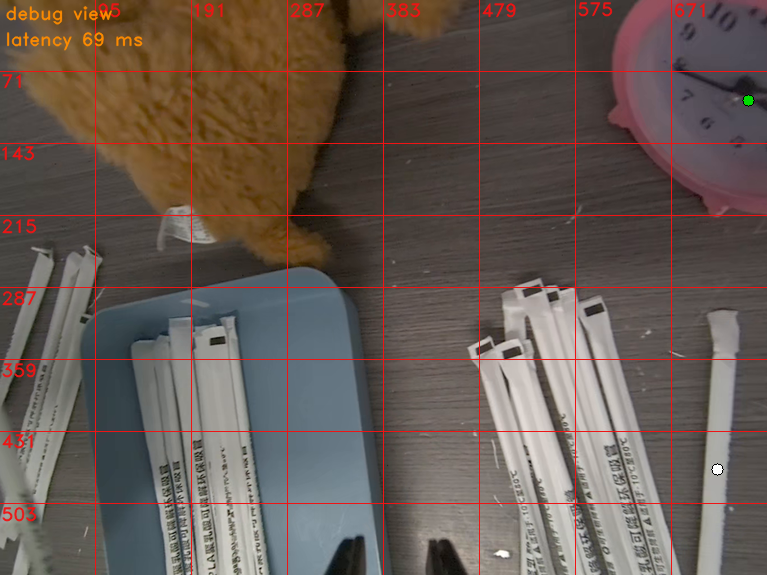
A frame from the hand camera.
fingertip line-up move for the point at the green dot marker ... right: 14.3 cm; up: 10.1 cm
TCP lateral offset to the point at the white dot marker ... right: 15.8 cm
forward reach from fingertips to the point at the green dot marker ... 12.4 cm
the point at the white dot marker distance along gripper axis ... 8.5 cm
